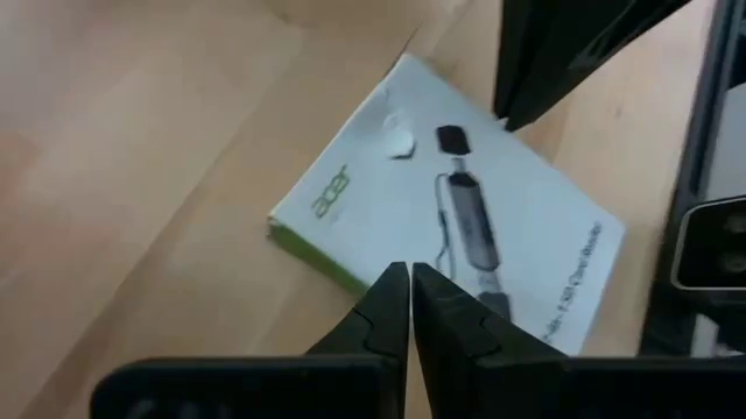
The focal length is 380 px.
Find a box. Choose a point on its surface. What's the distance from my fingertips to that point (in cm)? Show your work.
Where the fingertips would meet: at (411, 279), depth ≈ 11.0 cm
Box: at (426, 187), depth ≈ 13.9 cm
Forward = object depth - fingertip depth = 13.9 - 11.0 = 2.9 cm
Right of the fingertips ≈ 0.8 cm
Down from the fingertips ≈ -2.8 cm
Total distance = sqrt(forward^2 + right^2 + down^2) = sqrt(2.9^2 + 0.8^2 + (-2.8)^2) = 4.1 cm
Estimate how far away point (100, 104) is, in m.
0.126
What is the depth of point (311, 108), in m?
0.146
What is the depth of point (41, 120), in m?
0.120
